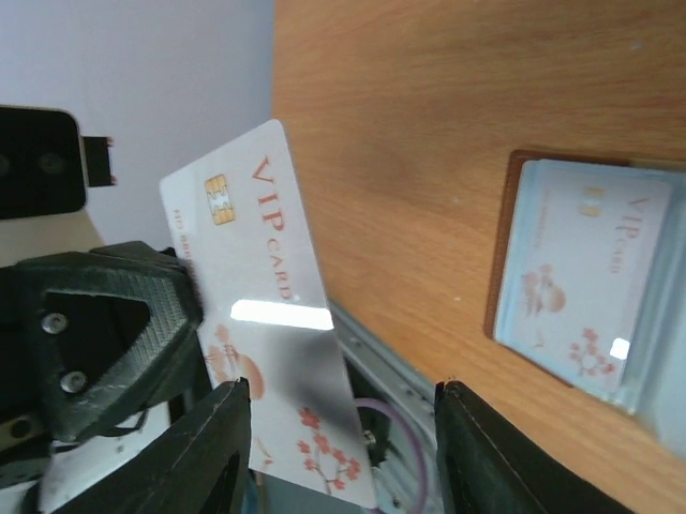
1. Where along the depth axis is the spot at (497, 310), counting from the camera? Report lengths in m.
0.226 m.
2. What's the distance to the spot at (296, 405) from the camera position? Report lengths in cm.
The camera is 9.9 cm from the spot at (296, 405).
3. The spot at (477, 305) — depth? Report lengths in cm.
It's 24.6 cm away.
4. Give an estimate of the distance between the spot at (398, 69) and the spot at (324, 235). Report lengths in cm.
It comes to 18.1 cm.
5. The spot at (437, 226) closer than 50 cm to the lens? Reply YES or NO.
YES
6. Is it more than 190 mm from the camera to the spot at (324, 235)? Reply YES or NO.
YES
